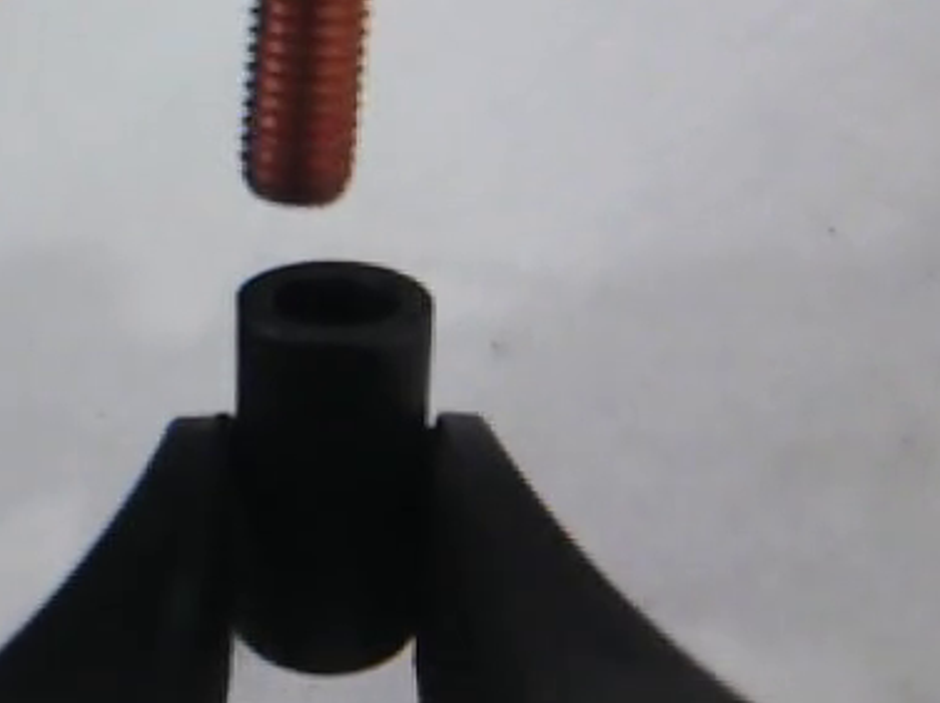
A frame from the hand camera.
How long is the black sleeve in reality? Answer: 3.6 centimetres.
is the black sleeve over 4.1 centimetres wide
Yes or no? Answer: No.
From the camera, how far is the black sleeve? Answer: 10.3 centimetres.
